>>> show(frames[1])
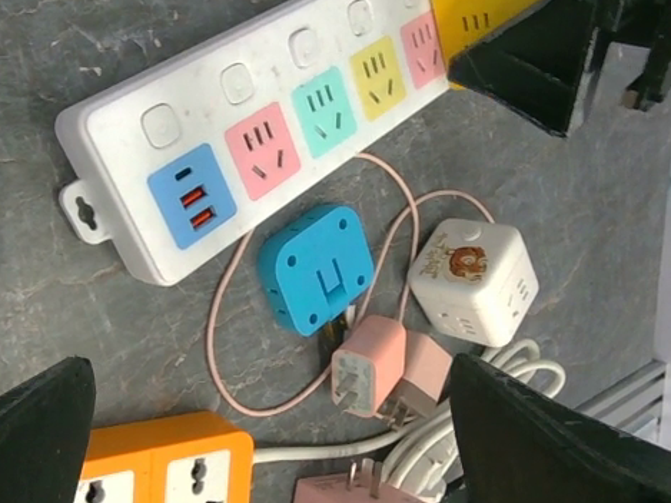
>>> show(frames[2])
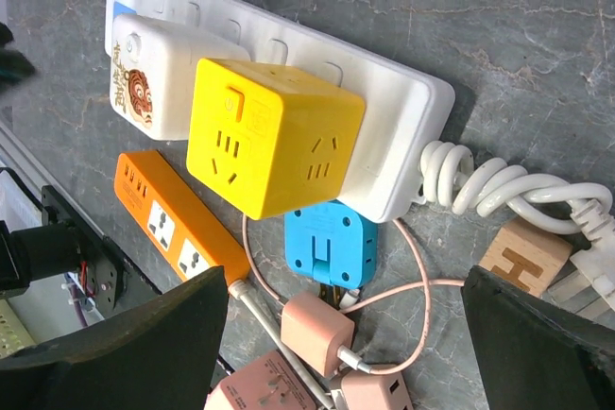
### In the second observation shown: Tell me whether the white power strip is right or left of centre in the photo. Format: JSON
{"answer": "right"}

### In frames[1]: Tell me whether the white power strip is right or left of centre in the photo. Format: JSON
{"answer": "left"}

